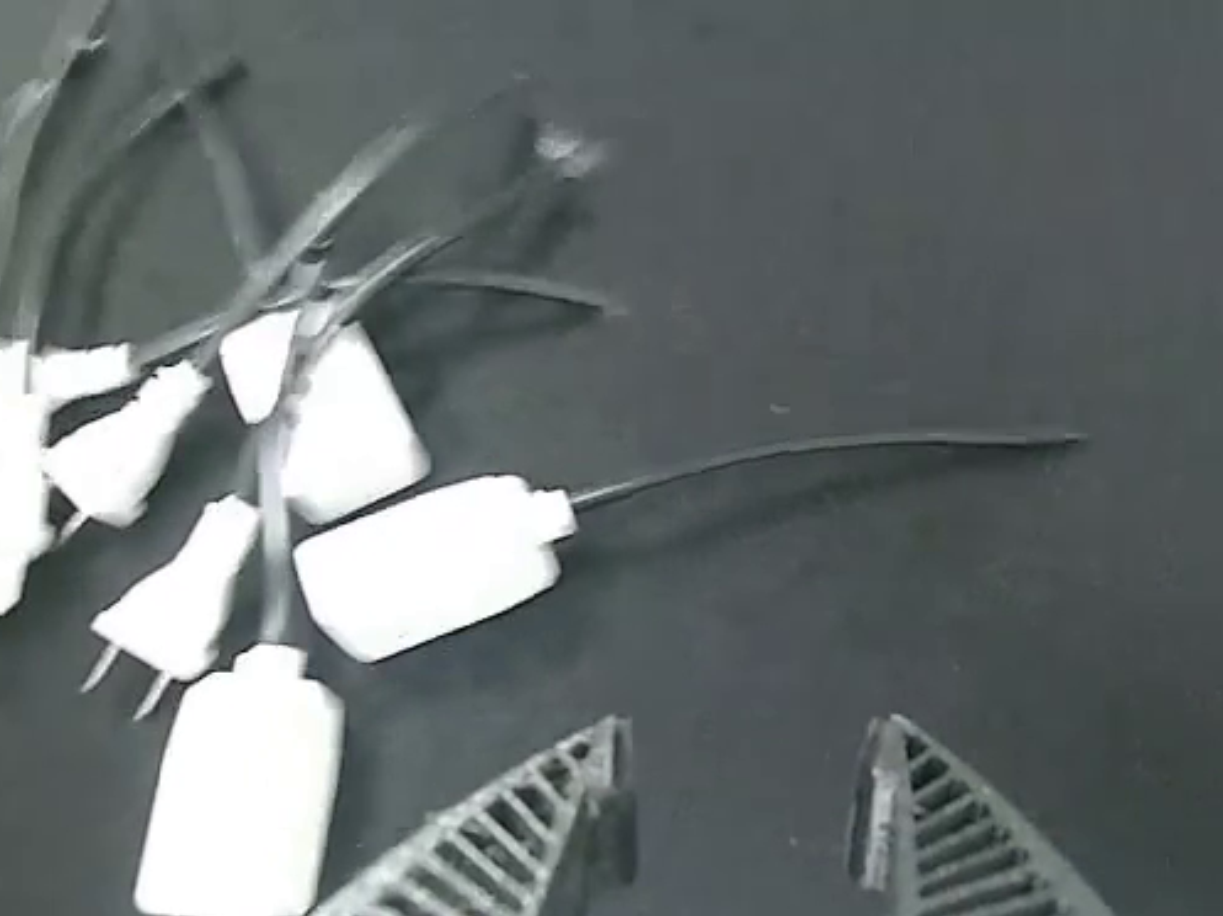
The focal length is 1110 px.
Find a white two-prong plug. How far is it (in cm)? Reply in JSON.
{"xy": [166, 621], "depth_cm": 23.8}
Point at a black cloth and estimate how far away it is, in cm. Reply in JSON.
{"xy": [1179, 232], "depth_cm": 28.4}
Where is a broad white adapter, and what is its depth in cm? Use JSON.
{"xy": [353, 454], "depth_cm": 25.4}
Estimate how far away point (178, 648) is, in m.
0.24
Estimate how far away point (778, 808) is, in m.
0.24
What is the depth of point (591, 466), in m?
0.27
